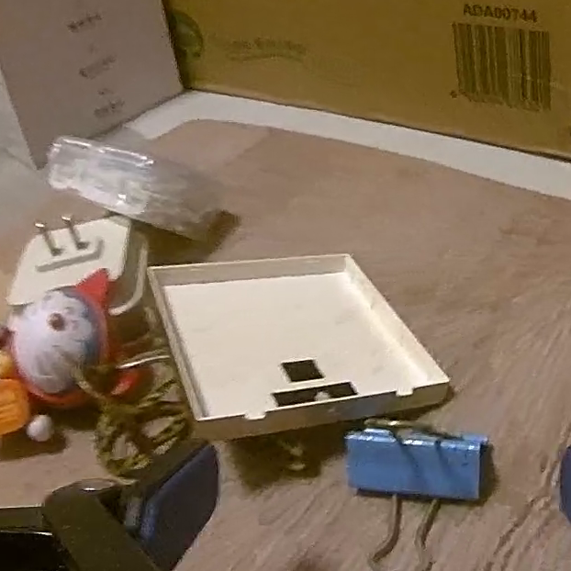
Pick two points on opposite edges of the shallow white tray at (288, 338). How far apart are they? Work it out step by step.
Actual size ≈ 8.3 cm
Edges: (173, 355), (404, 325)
Size in pixels = √((404 - 173)² + (355 - 325)²) = 233 px
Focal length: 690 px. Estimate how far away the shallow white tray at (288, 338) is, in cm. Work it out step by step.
Depth = focal length × actual size / size in pixels = 690 × 8.3 / 233 = 24.6 cm
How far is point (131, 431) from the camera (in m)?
0.23
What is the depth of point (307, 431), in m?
0.23
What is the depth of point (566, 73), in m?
0.31
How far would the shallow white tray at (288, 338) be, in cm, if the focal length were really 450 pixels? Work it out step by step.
Depth = focal length × actual size / size in pixels = 450 × 8.3 / 233 = 16.0 cm
